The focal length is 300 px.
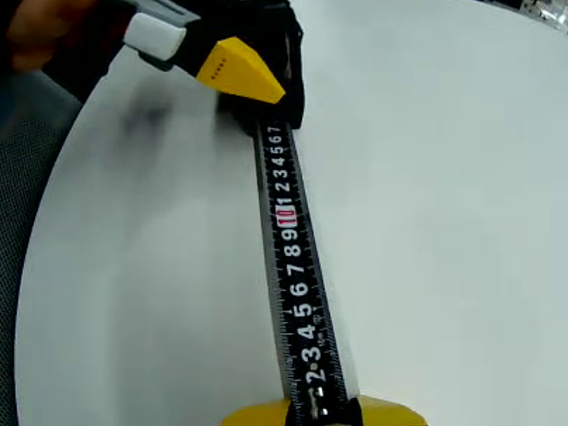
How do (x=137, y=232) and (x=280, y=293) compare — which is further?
(x=137, y=232)

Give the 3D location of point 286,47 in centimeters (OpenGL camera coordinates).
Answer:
(-0.1, 10.2, -16.2)

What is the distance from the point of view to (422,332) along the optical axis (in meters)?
0.125

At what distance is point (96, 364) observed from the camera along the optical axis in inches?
5.19

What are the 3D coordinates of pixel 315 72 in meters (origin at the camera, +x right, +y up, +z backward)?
(0.025, 0.127, -0.246)

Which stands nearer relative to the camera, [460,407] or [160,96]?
[460,407]

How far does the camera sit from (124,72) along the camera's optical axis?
313 millimetres

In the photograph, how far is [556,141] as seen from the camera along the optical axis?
0.192 meters

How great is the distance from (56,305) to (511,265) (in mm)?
293

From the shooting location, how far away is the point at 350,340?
0.128 metres

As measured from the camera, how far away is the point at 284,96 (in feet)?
0.588

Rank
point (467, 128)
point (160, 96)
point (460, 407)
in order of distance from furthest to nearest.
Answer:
point (160, 96) → point (467, 128) → point (460, 407)

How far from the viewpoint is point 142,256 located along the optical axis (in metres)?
0.165

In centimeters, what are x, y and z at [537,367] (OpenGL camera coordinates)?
(13.9, -7.9, -10.3)

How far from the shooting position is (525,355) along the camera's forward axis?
0.356 feet

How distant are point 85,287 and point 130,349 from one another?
0.057 meters

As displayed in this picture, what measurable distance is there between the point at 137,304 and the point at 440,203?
188mm

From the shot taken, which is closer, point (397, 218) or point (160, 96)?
point (397, 218)

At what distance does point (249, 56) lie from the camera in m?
0.153

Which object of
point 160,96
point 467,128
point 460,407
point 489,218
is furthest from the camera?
point 160,96

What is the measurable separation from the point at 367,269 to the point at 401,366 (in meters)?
0.052

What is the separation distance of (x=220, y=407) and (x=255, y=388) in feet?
0.066

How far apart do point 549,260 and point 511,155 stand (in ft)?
0.295
